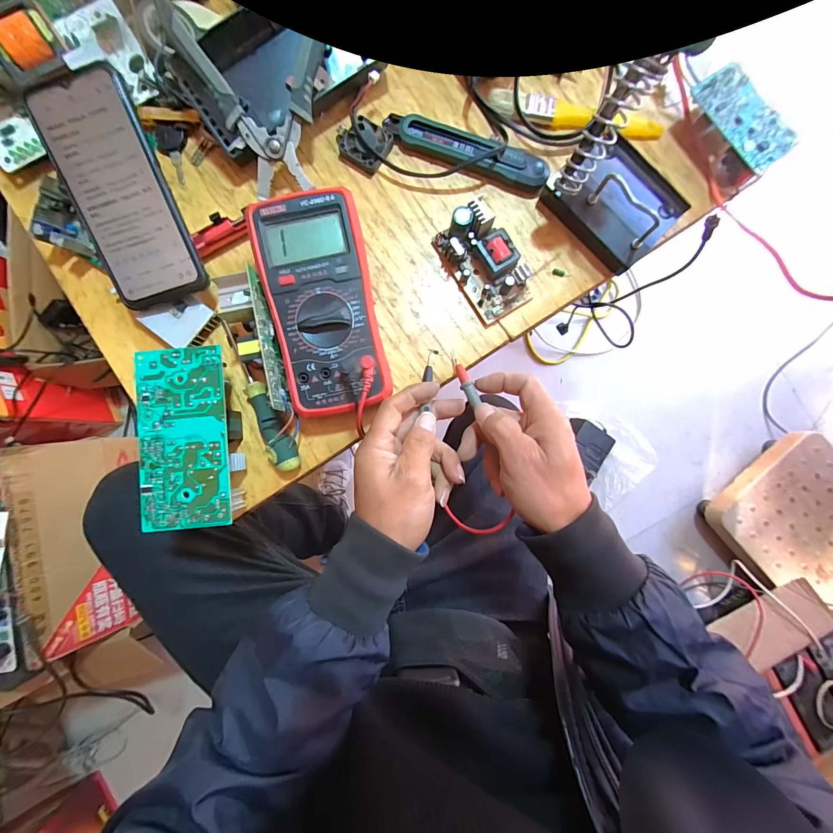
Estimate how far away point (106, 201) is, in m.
0.287
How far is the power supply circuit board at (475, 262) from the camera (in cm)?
33.1
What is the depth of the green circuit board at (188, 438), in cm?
31.5
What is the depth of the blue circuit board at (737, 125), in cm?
33.0
